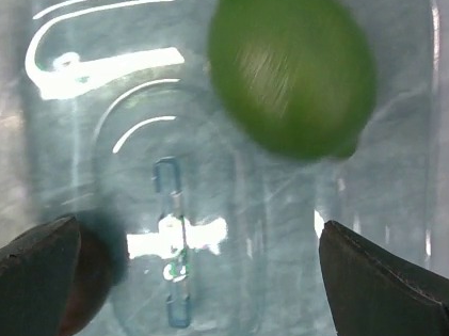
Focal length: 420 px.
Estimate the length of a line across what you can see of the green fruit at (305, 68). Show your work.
Real size ≈ 7.2 cm
Edges: (208, 42), (374, 87)
Apparent size = sqrt((374 - 208)^2 + (87 - 42)^2) = 172 px
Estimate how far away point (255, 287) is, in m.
0.255
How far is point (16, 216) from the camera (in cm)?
26.8
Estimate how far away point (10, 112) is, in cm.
24.9
